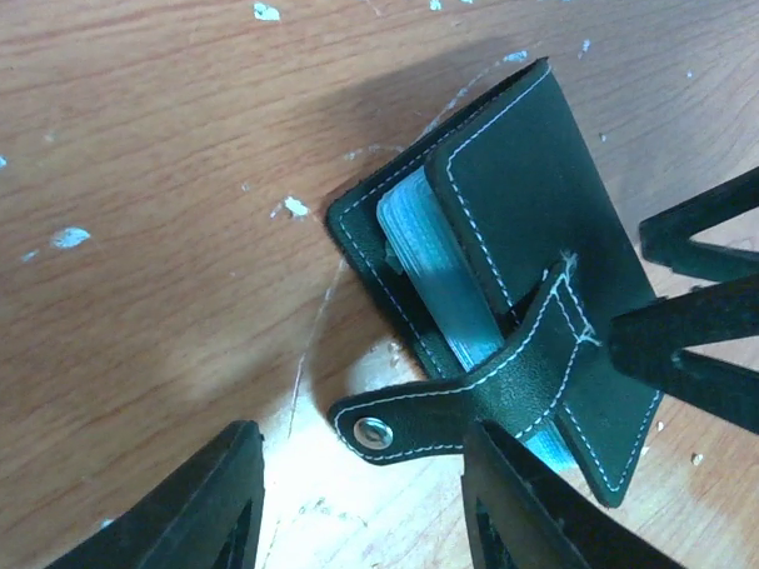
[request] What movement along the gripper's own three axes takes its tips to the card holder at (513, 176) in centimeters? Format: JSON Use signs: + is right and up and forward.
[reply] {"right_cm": 3.6, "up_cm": 4.4, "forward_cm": 4.3}
